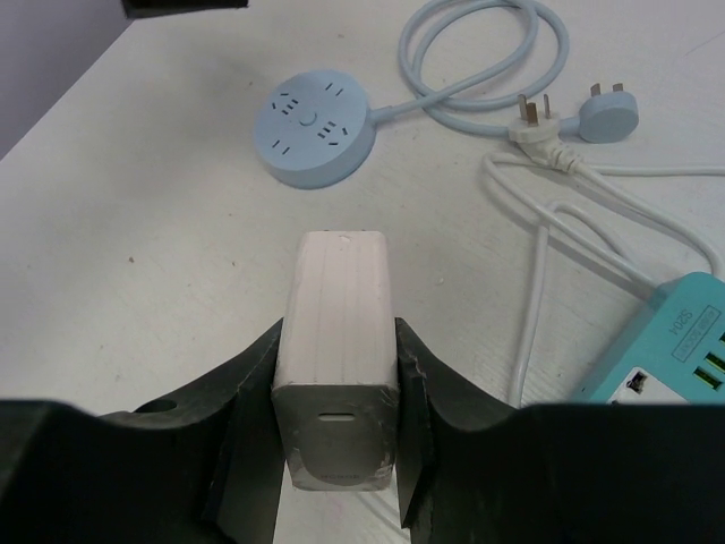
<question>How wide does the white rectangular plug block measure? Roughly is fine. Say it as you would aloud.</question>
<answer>three centimetres</answer>
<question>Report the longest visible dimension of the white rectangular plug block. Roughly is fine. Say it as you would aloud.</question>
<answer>seven centimetres</answer>
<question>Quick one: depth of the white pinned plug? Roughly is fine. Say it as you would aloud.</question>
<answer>thirty centimetres</answer>
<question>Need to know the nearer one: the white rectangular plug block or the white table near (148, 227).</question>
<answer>the white rectangular plug block</answer>
